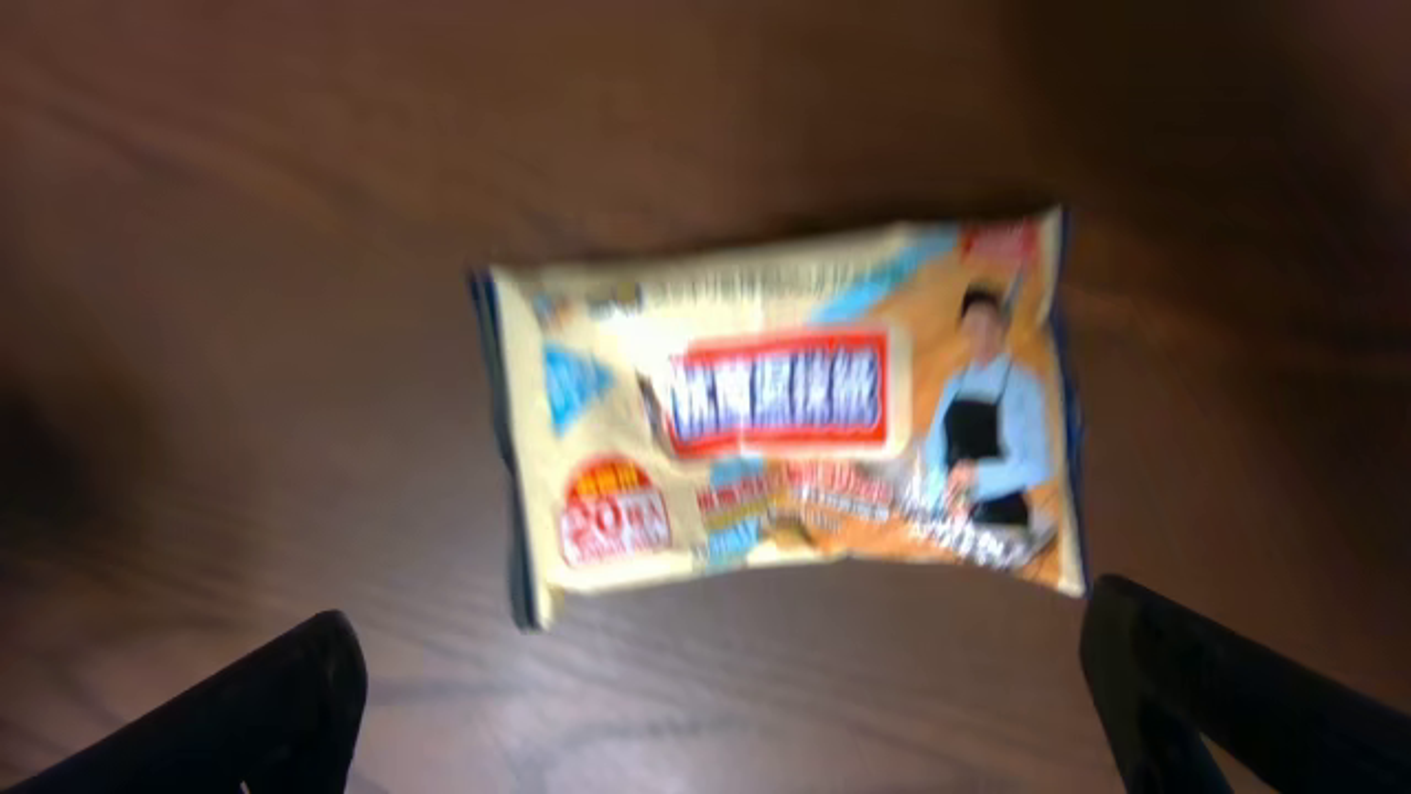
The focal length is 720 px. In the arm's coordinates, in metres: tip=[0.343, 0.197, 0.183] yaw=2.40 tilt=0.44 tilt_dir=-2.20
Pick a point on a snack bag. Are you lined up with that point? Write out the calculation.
Snack bag: pixel (781, 404)
Where the gripper would land: (724, 497)
Gap right in the image ~ 0.020 m
Gap up in the image ~ 0.033 m
Image right, in the arm's axes = (cos(yaw), sin(yaw)) = (cos(2.40), sin(2.40)) = (-0.737, 0.675)
Image up, in the arm's axes = (-sin(yaw), cos(yaw)) = (-0.675, -0.737)
Move = gap right * image right + gap up * image up = 0.020 * (-0.737, 0.675) + 0.033 * (-0.675, -0.737) = (-0.037, -0.011) m
New position = tip + move = (0.343, 0.197) + (-0.037, -0.011) = (0.306, 0.186) m
Length of the move = sqrt((-0.037)**2 + (-0.011)**2) = 0.039 m
Lined up (within 0.02 m)? 0.039 >= 0.02, so no
